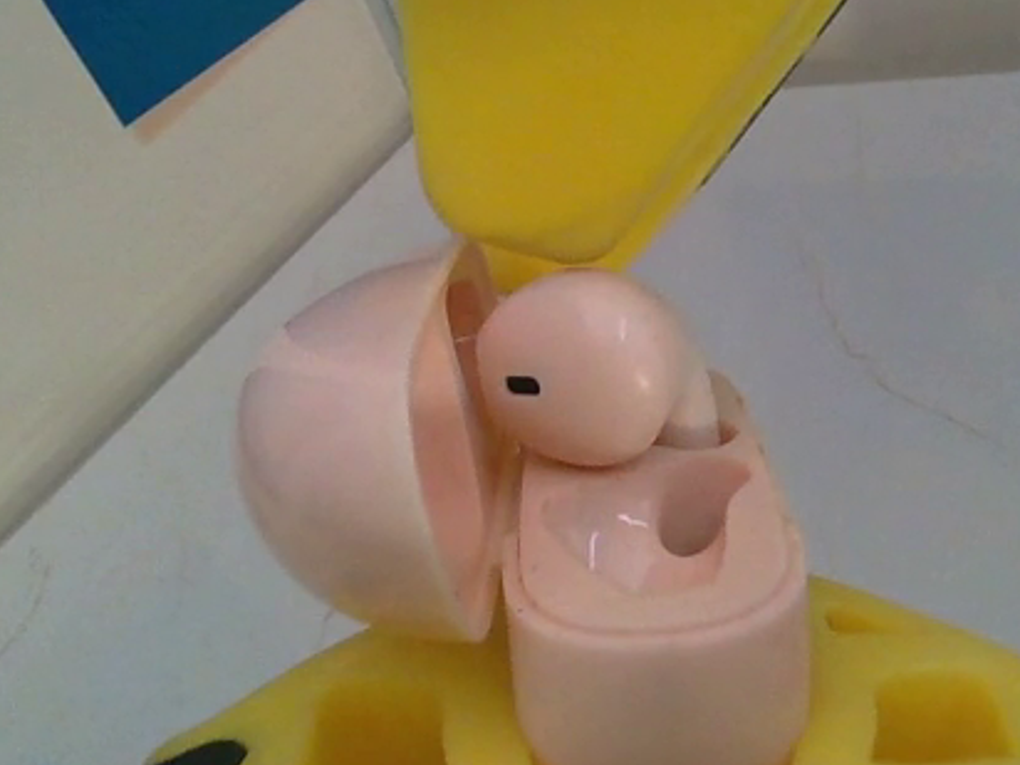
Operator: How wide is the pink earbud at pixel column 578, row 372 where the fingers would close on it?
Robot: 1.5 centimeters.
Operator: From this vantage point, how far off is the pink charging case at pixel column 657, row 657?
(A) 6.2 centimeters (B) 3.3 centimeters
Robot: (A)
